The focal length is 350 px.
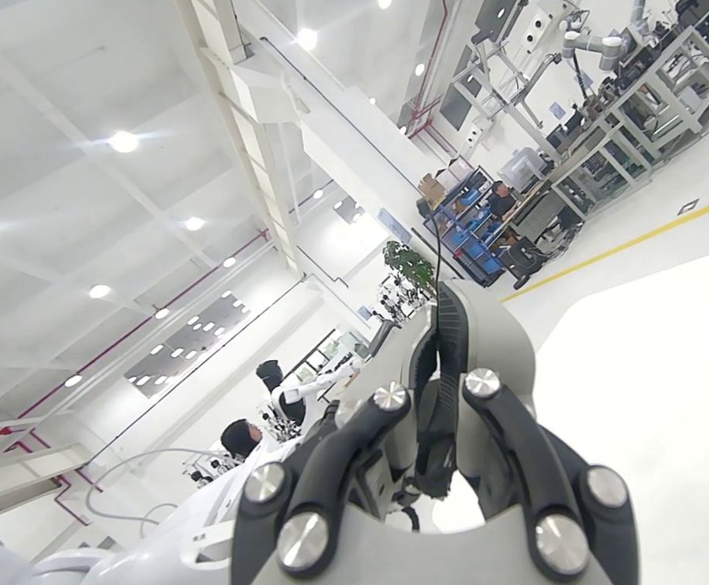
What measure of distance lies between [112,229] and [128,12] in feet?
9.074

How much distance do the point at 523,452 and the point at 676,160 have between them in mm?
4160

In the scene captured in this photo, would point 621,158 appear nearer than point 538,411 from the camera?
No

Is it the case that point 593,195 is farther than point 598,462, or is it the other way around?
point 593,195

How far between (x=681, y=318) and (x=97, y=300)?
731.5 cm

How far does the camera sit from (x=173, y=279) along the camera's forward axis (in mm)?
7188

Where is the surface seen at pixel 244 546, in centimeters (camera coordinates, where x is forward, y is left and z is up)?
(7.0, 1.9, -4.8)

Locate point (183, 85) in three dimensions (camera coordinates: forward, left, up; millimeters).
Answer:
(4906, 1967, 2522)

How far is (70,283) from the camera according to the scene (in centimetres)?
584.8

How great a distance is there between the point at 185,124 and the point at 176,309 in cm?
349.4

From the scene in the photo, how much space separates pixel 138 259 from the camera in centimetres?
644.4

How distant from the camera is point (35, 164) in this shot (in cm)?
461.0

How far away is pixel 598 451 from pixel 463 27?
7.205 m

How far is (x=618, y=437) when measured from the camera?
0.354 m

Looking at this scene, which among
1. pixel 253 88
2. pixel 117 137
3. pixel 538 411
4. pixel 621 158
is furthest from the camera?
pixel 117 137

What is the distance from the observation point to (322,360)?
22.277 feet

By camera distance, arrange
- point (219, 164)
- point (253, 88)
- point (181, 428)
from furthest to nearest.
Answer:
point (181, 428)
point (219, 164)
point (253, 88)

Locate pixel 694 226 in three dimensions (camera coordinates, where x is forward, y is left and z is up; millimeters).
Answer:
(1695, -2115, 423)

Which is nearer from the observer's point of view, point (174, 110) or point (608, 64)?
point (608, 64)

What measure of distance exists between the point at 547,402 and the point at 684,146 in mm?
3985

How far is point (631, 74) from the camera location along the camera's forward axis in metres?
2.954

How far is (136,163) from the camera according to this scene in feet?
17.329

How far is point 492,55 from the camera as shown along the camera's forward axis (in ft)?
13.105
